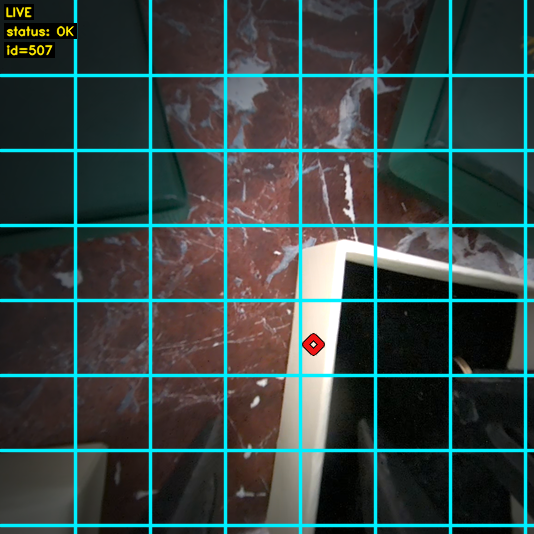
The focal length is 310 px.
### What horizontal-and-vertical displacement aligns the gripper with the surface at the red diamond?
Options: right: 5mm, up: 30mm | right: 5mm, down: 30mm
right: 5mm, up: 30mm

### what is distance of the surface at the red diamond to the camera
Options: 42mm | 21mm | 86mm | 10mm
86mm

